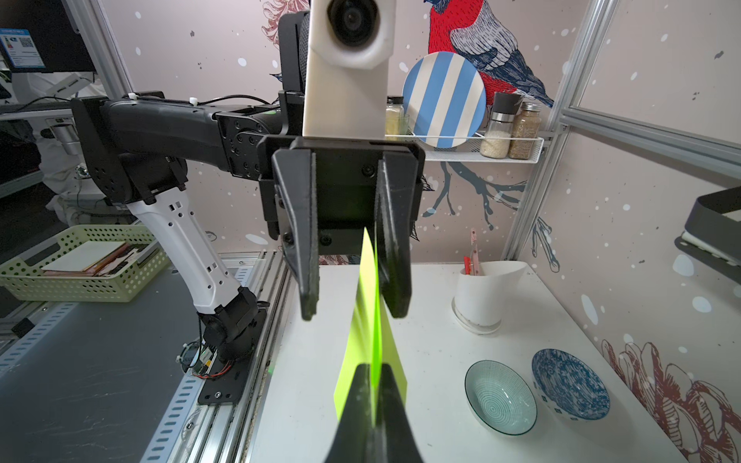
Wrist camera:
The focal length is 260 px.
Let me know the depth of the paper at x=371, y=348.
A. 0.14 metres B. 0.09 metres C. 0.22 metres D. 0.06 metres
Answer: B
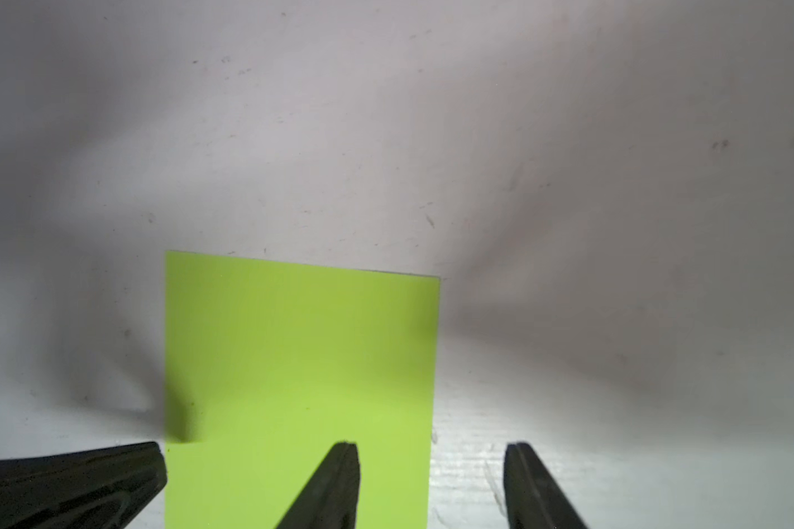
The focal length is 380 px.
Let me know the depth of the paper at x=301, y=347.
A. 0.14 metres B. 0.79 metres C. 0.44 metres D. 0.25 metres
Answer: A
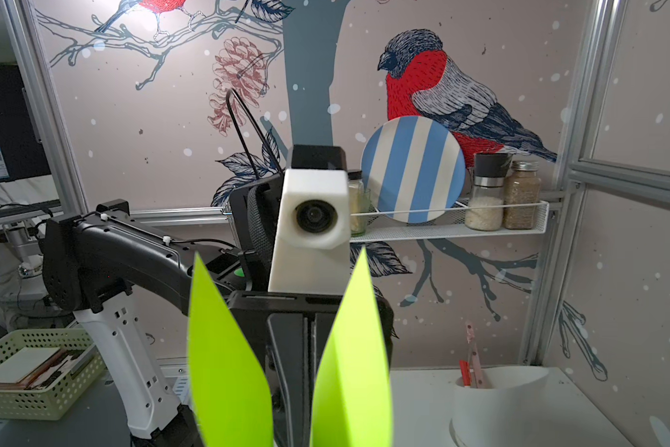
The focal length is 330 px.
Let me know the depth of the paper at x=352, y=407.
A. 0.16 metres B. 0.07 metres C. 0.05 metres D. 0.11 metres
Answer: B
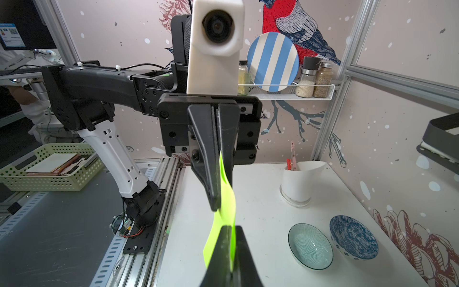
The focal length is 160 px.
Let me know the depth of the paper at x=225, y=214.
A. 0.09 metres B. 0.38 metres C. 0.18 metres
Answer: A
